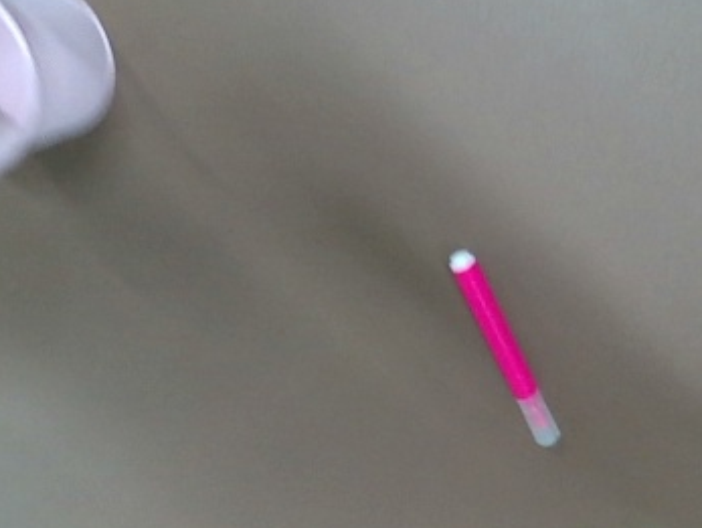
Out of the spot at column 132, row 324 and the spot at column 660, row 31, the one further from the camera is the spot at column 132, row 324.
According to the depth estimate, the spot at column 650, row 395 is forty-six centimetres from the camera.
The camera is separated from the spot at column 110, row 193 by forty-six centimetres.
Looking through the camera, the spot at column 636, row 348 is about forty-five centimetres away.
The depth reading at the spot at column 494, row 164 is forty-three centimetres.
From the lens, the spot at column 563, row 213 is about forty-three centimetres away.
